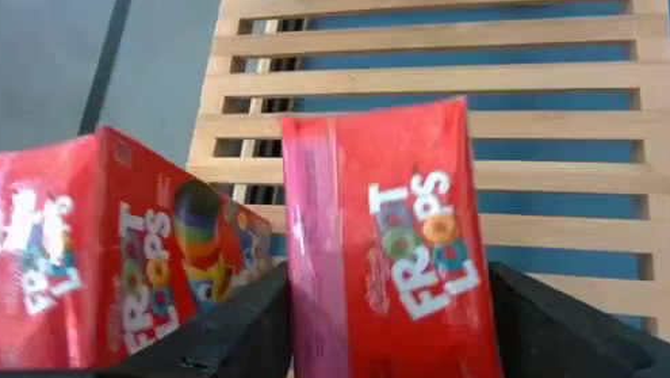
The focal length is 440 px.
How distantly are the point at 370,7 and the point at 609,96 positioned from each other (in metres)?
0.136

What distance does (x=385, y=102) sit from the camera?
0.241 metres

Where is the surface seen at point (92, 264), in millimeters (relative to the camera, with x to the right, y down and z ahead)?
(-60, 19, 110)

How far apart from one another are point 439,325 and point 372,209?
0.028 meters

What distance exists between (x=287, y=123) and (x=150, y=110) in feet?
5.244

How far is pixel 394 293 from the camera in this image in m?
0.090

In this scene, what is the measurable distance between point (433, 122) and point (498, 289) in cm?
3.9

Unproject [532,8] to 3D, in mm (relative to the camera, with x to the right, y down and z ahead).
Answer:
(109, -99, 239)

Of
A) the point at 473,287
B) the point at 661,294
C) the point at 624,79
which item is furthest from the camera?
the point at 624,79

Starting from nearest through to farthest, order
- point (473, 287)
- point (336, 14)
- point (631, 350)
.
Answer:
point (631, 350) → point (473, 287) → point (336, 14)

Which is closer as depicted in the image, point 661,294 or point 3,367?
point 3,367

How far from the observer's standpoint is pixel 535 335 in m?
0.078

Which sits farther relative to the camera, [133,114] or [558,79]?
[133,114]

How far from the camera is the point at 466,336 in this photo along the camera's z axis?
8.6cm

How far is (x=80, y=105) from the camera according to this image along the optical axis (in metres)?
1.643

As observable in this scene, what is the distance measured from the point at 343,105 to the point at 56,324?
175 mm

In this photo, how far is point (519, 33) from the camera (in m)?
0.227

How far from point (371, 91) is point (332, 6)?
63mm

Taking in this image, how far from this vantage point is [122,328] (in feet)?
0.383

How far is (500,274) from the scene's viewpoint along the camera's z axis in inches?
3.72

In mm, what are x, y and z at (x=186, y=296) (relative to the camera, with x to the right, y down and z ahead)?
(-50, 36, 148)

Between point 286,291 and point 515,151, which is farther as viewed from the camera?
point 515,151

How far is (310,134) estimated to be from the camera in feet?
0.337
